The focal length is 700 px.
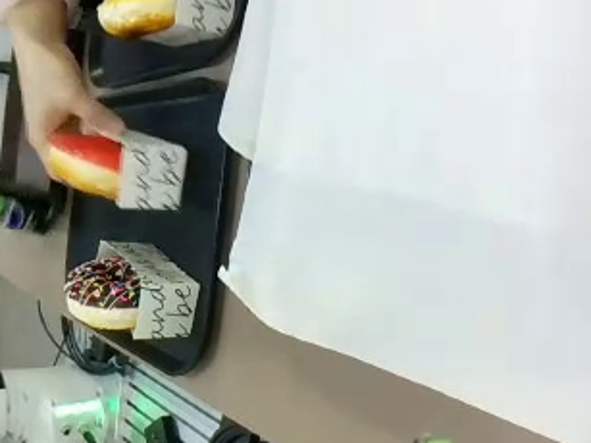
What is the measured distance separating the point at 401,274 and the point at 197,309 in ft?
0.777

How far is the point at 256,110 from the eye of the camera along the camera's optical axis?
48.5cm

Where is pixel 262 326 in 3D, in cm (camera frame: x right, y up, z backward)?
(-2.4, -8.0, -52.6)

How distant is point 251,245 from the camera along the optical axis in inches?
19.06

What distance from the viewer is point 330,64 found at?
1.494ft

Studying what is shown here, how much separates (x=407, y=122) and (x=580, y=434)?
20.6cm

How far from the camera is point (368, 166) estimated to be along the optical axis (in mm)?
422

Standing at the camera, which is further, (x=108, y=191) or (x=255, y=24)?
(x=108, y=191)

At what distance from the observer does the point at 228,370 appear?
21.96 inches

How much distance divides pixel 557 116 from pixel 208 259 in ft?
1.109

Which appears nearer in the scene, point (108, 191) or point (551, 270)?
point (551, 270)

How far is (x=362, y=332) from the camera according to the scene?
40.6 cm

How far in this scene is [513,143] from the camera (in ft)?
1.142

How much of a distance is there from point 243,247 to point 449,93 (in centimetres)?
18.5

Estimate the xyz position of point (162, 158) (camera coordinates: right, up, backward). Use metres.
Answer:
(-0.111, 0.053, -0.576)

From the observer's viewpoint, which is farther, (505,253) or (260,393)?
(260,393)

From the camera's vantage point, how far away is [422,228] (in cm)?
39.2

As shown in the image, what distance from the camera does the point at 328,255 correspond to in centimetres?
44.0

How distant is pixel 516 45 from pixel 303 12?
17.3 cm

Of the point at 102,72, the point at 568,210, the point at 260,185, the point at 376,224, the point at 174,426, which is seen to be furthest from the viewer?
the point at 174,426

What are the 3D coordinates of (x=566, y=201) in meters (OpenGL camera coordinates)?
(0.131, 0.011, -0.318)

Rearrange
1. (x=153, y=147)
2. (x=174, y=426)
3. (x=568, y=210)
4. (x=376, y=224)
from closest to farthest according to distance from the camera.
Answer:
(x=568, y=210) → (x=376, y=224) → (x=153, y=147) → (x=174, y=426)

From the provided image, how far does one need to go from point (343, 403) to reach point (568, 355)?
0.191 metres
